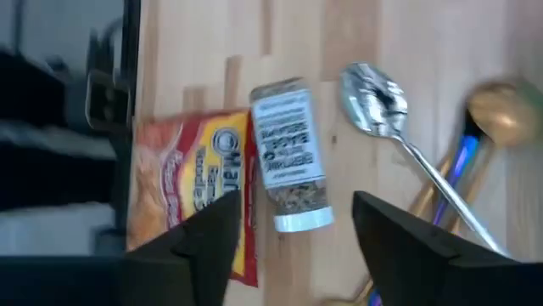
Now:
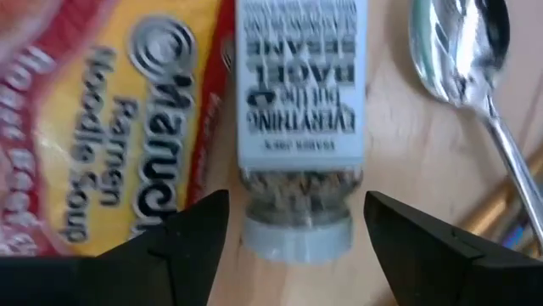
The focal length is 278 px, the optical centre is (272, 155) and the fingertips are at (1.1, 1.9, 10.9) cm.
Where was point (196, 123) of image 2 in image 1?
[244, 172]
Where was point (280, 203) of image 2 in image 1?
[287, 203]
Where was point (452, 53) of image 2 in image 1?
[368, 112]
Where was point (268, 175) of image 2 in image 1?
[280, 191]
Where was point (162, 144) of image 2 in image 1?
[230, 184]
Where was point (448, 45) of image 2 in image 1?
[364, 108]
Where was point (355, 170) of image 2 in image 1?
[317, 182]
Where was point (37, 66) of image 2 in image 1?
[177, 159]
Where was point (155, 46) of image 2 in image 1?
[222, 141]
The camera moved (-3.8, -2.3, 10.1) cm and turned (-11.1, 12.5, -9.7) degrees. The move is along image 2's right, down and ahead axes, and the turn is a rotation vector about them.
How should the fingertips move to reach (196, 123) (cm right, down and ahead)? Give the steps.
Match in image 1: (244, 172)
Lens distortion: small, but there's too little parallax to triangulate reliably
Depth ~ 10.5 cm
Right of the camera = (x - centre x) * depth / focal length = (196 - 272) * 10.5 / 278 = -2.9 cm
Down from the camera = (y - centre y) * depth / focal length = (123 - 155) * 10.5 / 278 = -1.2 cm
From the fingertips = (right, down, depth) - fingertips = (-2.9, -1.2, 10.5) - (1.1, 1.9, 10.9) = (-4.0, -3.1, -0.4) cm
If I closed now, would that point be between the fingertips? no
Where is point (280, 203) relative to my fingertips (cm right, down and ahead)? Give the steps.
Match in image 1: (287, 203)
Lens distortion: small
With the camera's turn undone = (287, 203) rotated by (11.1, -12.5, 9.7) degrees = (222, 146)
Disparity in x = 222 - 280 = -58 px
Pixels from centre = 222 - 272 = -50 px
Depth = (focal length * move right - pixels from centre * move ahead) / disparity = (278 * (-3.8) - (-50) * 10.1) / (-58) = (-1056.4 - (-505)) / (-58) = -551.4 / (-58) = 9.5 cm
Right of the camera = (x - centre x) * depth / focal length = (280 - 272) * 9.5 / 278 = 0.3 cm
Down from the camera = (y - centre y) * depth / focal length = (203 - 155) * 9.5 / 278 = 1.6 cm
From the fingertips = (right, down, depth) - fingertips = (0.3, 1.6, 9.5) - (1.1, 1.9, 10.9) = (-0.8, -0.3, -1.4) cm
If I closed now, would that point be between the fingertips? yes
